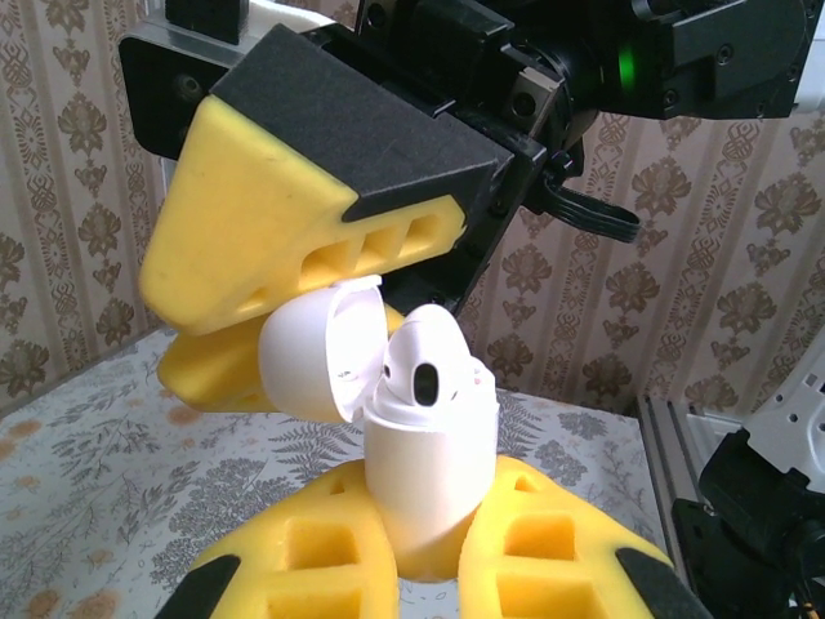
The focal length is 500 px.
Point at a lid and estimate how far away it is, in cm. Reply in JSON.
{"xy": [322, 342], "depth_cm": 6.9}
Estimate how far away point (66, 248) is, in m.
0.63
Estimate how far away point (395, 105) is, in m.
0.10
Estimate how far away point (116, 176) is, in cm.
68.0
